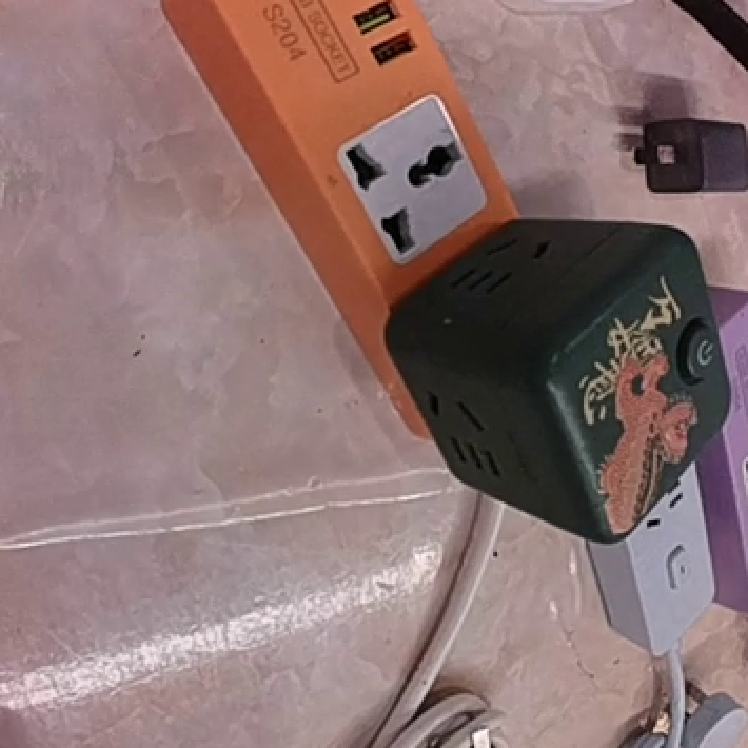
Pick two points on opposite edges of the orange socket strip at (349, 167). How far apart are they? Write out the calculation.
True size ≈ 5.7 cm
Edges: (278, 210), (465, 99)
Size in the image = sqrt((465 - 278)^2 + (210 - 99)^2) = 217 px
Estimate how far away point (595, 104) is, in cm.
24.7
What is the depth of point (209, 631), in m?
0.210
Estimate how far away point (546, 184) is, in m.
0.242
